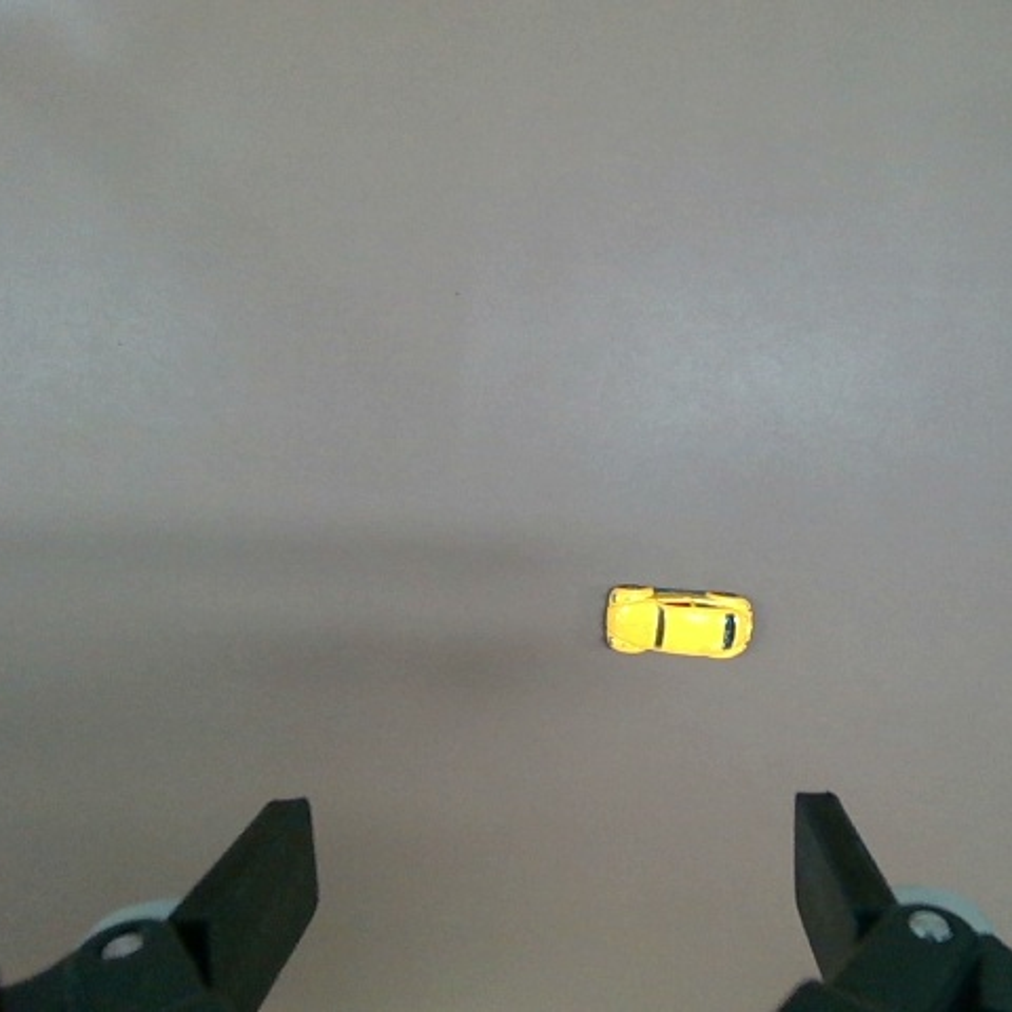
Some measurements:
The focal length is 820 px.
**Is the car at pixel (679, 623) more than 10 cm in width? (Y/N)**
N

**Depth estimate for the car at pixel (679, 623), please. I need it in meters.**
0.578

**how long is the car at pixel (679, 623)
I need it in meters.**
0.108

